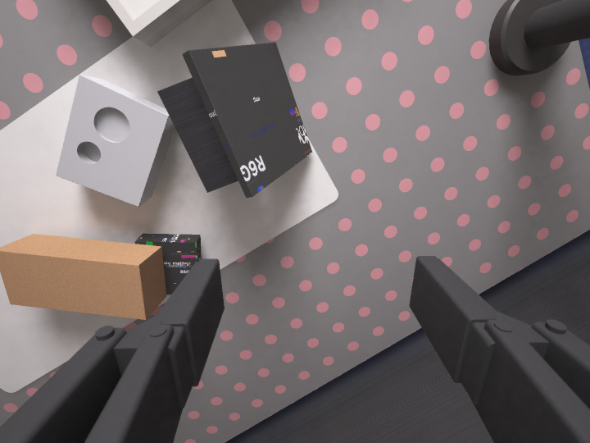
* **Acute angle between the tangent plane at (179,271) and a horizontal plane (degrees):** 0 deg
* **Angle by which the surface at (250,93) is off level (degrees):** 53 deg
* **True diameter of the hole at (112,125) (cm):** 3.4 centimeters
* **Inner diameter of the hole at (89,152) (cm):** 2.2 centimeters
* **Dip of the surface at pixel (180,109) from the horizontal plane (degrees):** 0 deg
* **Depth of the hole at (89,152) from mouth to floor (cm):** 1.3 centimeters
